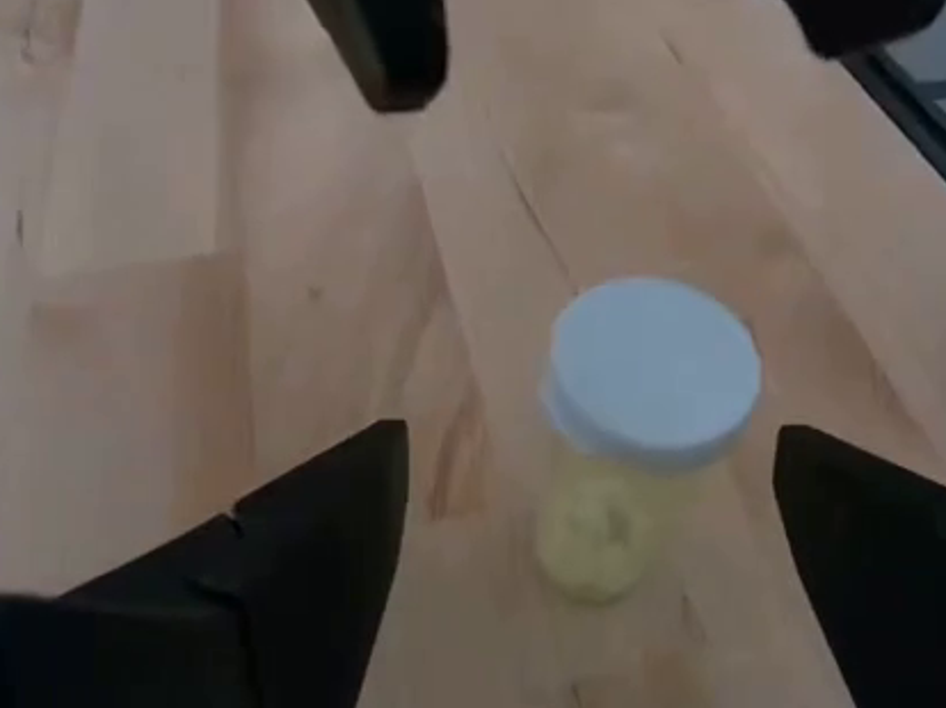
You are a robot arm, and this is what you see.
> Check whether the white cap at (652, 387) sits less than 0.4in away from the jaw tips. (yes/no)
No
